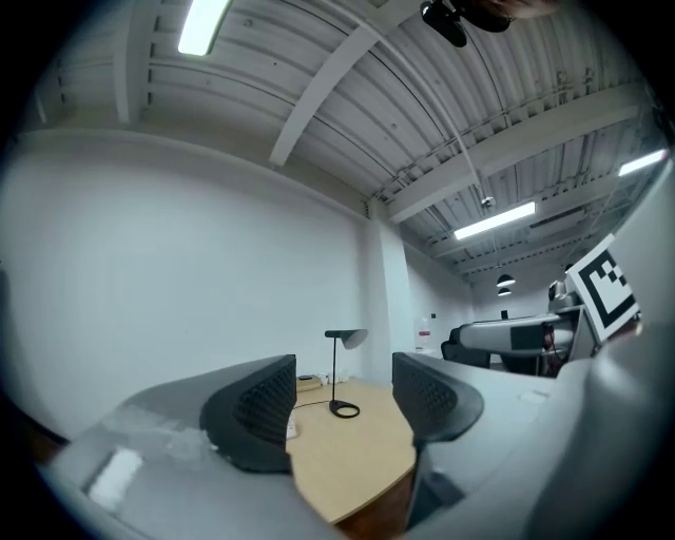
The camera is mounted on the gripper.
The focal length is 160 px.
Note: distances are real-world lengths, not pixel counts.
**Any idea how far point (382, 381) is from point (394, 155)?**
2.36m

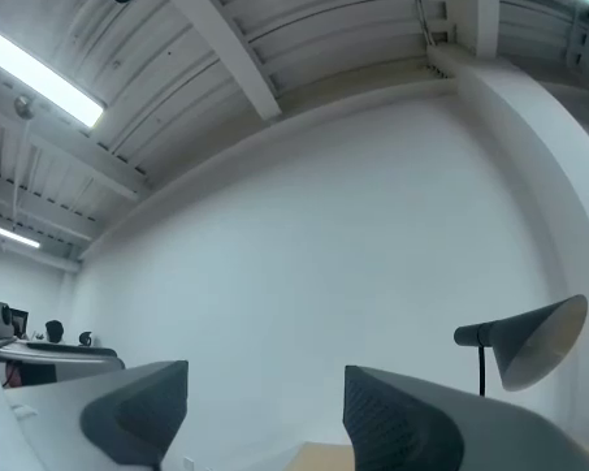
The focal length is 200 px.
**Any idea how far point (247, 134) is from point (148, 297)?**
1.53m

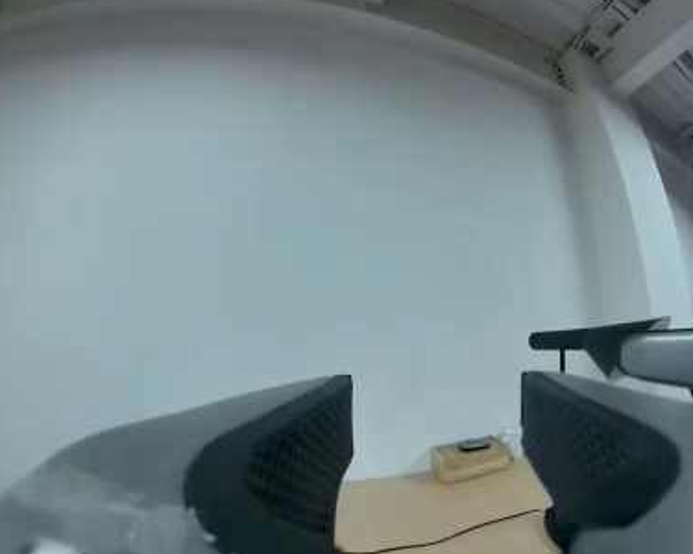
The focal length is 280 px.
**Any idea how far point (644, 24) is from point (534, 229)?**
1.47m

